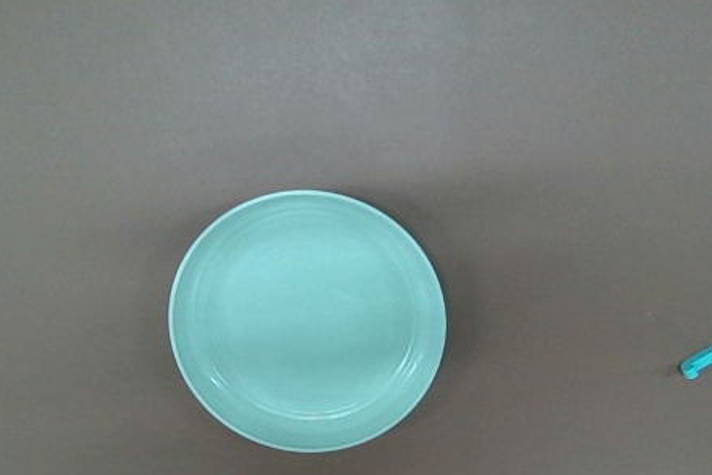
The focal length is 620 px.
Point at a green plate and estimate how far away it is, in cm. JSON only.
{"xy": [309, 311], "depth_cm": 45.9}
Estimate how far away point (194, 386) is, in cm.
45.5
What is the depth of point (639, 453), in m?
0.499
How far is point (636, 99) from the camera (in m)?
0.419
